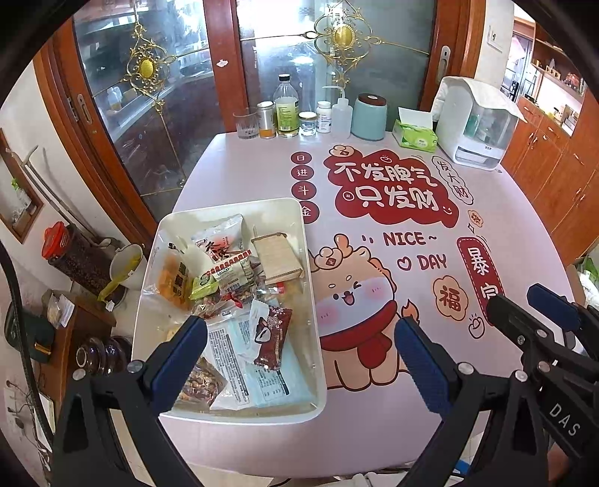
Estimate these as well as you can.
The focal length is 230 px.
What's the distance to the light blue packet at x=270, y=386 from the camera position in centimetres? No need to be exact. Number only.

24

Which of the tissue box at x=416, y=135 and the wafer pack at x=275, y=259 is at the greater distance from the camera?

tissue box

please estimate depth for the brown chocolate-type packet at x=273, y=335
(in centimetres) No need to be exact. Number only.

27

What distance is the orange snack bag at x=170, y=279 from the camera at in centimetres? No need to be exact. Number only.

29

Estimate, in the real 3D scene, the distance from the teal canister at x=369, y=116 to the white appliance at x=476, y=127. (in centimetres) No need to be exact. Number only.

35

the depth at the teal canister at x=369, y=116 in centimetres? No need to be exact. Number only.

57

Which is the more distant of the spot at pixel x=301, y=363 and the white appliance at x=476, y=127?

white appliance at x=476, y=127

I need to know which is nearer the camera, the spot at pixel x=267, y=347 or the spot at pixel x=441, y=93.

spot at pixel x=267, y=347

